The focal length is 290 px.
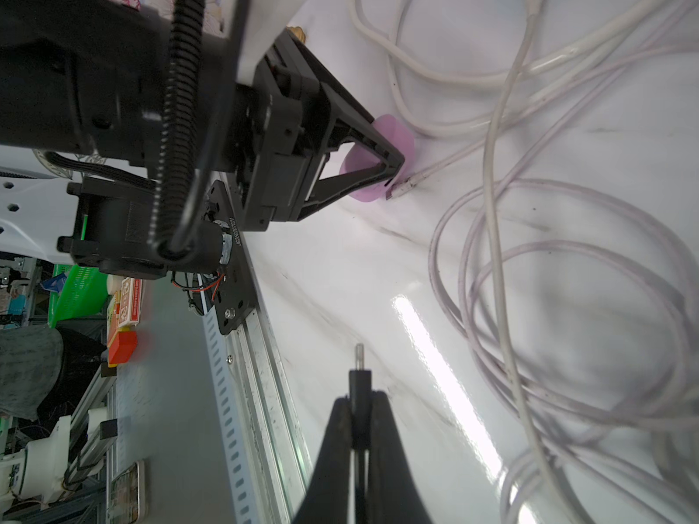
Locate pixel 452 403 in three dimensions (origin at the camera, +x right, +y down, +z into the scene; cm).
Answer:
(6.1, 7.8, 17.6)

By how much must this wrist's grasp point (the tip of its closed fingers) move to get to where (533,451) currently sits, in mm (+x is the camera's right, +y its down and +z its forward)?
(88, 37, 46)

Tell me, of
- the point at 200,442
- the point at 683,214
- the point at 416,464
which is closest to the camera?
the point at 683,214

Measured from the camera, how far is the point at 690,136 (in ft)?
0.407

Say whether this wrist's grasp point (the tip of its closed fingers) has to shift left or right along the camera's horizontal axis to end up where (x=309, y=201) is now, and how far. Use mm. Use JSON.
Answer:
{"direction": "left", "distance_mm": 22}

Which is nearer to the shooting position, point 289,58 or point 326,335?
point 289,58

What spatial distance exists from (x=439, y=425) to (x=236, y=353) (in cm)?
24.1

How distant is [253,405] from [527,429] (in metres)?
0.251

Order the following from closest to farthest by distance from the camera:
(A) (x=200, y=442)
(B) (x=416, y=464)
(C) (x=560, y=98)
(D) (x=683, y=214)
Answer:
(D) (x=683, y=214), (C) (x=560, y=98), (B) (x=416, y=464), (A) (x=200, y=442)

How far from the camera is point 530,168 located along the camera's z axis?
0.163 meters

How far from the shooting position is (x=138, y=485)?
442 mm

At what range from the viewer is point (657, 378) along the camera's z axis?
12.3 cm

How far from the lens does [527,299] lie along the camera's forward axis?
0.157m

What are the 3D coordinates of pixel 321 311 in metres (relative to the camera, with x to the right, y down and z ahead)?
(-0.025, 0.039, 0.257)

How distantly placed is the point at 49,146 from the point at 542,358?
22.9 centimetres

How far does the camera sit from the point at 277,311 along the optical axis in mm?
298

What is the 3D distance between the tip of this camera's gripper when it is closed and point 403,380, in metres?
0.110

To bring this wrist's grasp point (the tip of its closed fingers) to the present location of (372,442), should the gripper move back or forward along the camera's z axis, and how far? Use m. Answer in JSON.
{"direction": "back", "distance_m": 0.022}

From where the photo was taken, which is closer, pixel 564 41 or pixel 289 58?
pixel 289 58

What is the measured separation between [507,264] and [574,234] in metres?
0.033

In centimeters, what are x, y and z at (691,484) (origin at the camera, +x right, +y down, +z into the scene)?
(12.7, 7.7, 11.3)

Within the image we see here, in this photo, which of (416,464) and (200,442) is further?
(200,442)

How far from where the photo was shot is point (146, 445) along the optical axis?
1.553ft

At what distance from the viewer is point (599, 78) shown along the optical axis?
0.146 meters

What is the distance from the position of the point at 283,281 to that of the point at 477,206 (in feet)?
0.634

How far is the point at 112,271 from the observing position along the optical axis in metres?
0.278

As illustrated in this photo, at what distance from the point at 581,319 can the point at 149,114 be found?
7.97 inches
